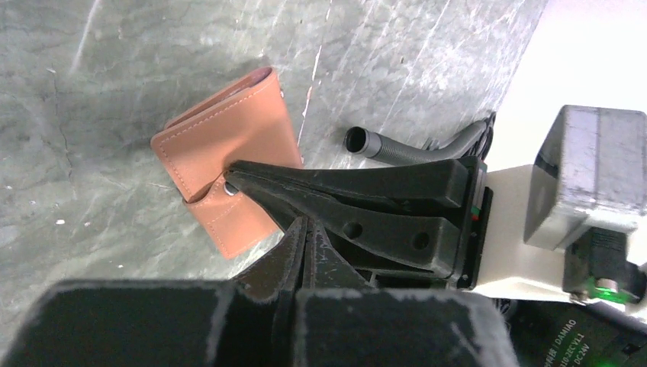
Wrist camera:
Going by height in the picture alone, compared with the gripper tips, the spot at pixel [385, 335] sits lower.
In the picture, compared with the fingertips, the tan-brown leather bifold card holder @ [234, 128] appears higher.
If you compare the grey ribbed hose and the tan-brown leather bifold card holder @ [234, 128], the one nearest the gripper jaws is the tan-brown leather bifold card holder.
